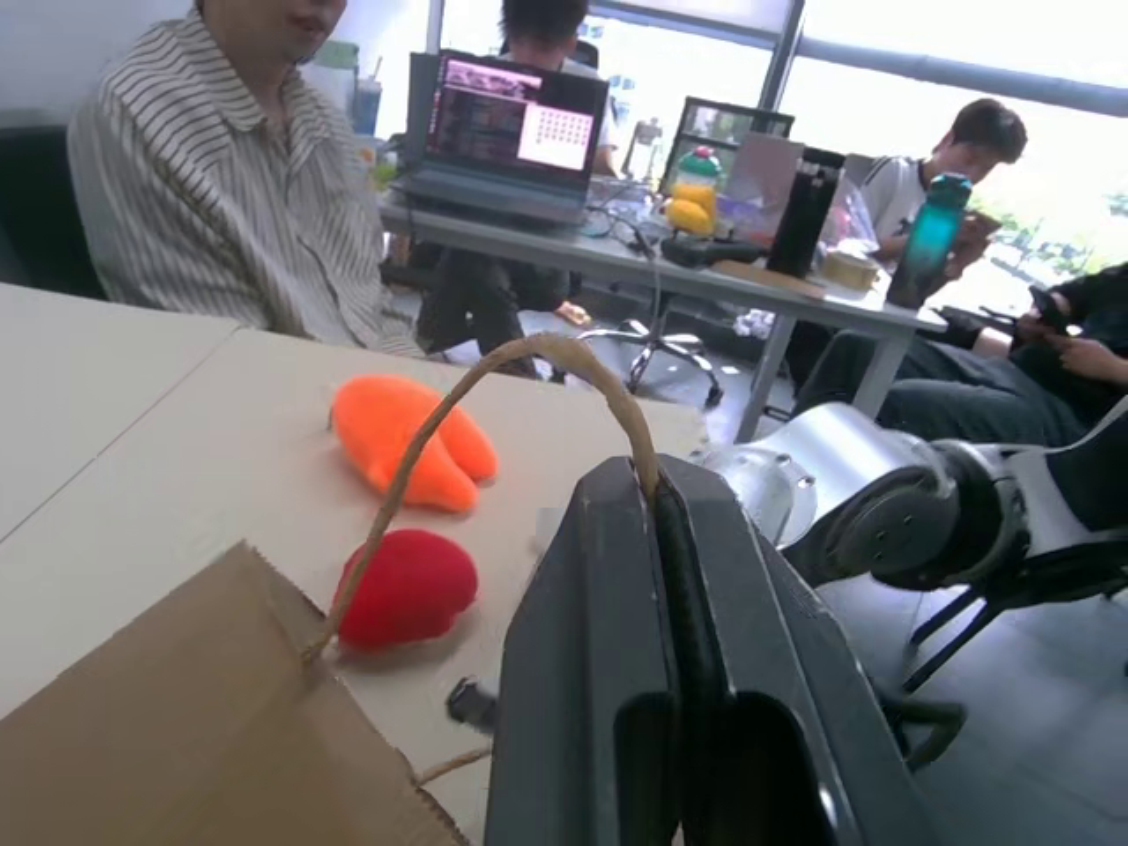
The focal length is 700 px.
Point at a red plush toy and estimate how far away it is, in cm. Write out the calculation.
Position in the image: (420, 577)
Endpoints: (390, 645), (443, 538)
Span in the image = √((443 - 390)² + (645 - 538)²) = 119 px
Real span ≈ 5.9 cm
Distance from the camera = focal length · real span / span in the image = 700 · 5.9 / 119 = 34.7 cm
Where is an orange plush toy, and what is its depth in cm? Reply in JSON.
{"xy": [381, 413], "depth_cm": 46.4}
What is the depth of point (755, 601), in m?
0.064
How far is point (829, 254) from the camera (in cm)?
120.7
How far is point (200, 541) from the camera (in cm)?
40.1
